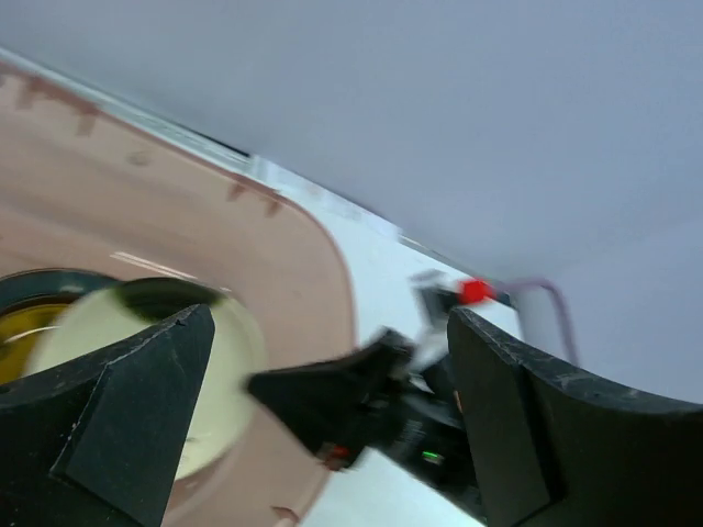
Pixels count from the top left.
Say the depth of pixel (533,385). Measure in inches. Somewhere near 3.2 inches.
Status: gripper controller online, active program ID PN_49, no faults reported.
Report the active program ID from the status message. The active program ID is PN_49.
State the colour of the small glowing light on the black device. Green
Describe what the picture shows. Two dark gripper fingers reach over a pinkish plastic tub holding a cream plate and other round dishware, with a blurry black robot arm or gripper beside it.
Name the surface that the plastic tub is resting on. A plain white surface
